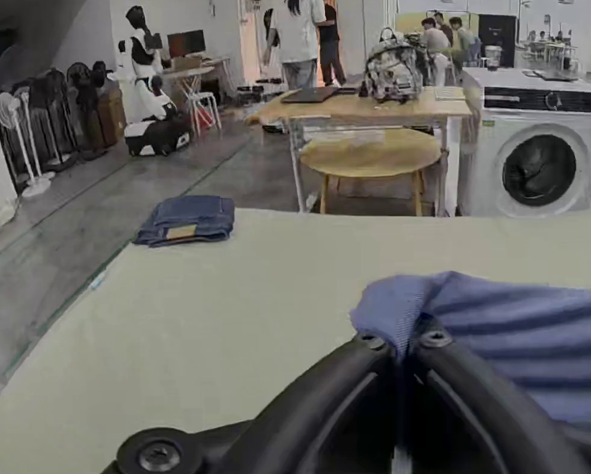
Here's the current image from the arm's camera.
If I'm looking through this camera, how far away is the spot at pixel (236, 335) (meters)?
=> That's 0.635 m.
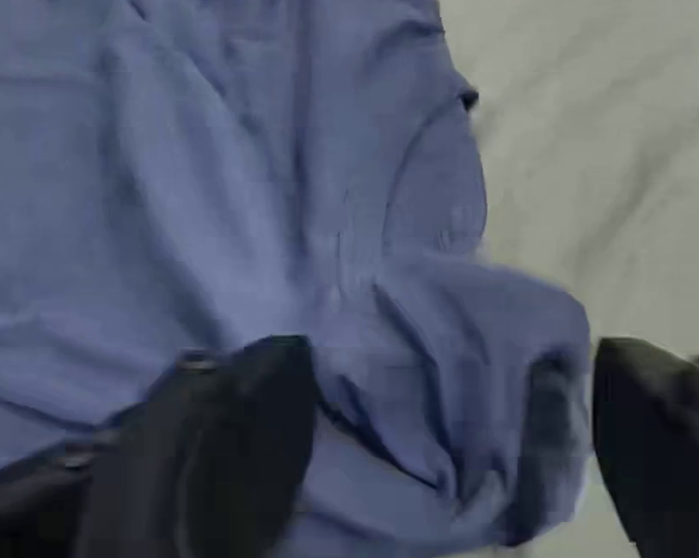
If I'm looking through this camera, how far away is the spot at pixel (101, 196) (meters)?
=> That's 0.244 m.
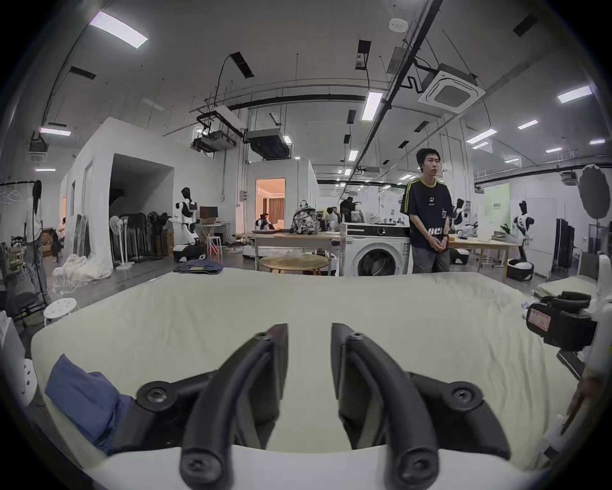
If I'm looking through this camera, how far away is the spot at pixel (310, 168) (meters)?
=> That's 6.561 m.
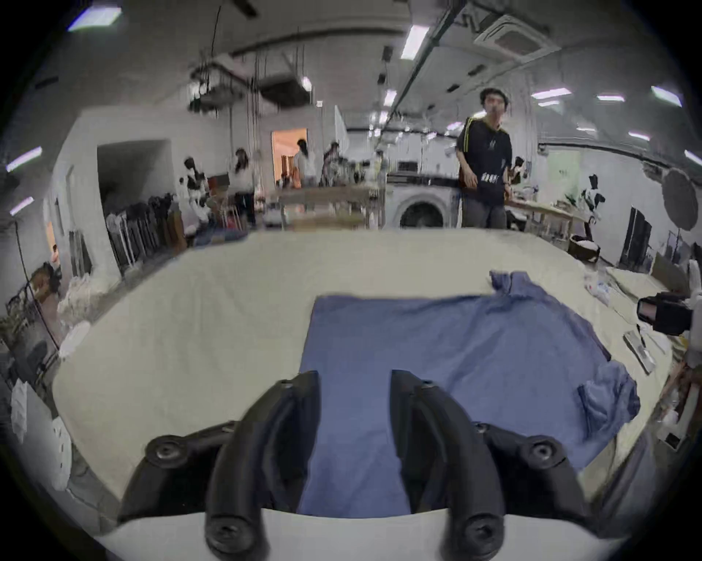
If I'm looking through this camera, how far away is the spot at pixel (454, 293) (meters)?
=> That's 0.472 m.
